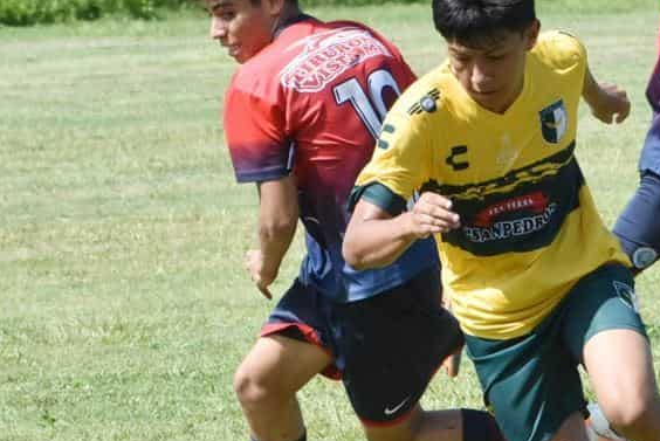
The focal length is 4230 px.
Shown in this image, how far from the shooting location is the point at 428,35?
49.4m

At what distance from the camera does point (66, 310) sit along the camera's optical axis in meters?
22.5

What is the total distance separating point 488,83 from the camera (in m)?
10.4

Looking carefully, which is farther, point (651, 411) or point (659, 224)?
point (659, 224)

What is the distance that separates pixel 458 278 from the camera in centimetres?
1105

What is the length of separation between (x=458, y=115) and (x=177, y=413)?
7.42m

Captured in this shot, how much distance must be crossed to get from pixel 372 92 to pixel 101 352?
813cm

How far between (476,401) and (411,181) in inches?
295

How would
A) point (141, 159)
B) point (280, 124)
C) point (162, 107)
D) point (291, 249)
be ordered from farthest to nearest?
1. point (162, 107)
2. point (141, 159)
3. point (291, 249)
4. point (280, 124)

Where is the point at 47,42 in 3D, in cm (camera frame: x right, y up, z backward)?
(-352, 221, -5287)

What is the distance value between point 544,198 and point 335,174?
1.62 m

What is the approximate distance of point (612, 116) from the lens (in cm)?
1266

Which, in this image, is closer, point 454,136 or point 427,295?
point 454,136

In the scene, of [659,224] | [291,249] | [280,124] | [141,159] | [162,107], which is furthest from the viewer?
[162,107]

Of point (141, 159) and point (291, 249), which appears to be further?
point (141, 159)

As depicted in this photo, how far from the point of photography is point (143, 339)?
2092cm

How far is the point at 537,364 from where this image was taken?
10720mm

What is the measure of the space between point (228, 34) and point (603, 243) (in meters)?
1.95

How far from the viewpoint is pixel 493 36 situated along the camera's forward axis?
10.3m

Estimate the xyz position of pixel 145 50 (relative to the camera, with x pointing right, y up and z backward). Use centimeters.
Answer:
(-219, 202, -5049)

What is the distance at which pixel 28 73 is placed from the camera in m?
46.6

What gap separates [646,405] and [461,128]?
2.82ft

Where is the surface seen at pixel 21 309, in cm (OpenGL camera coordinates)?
(-165, -48, -2272)
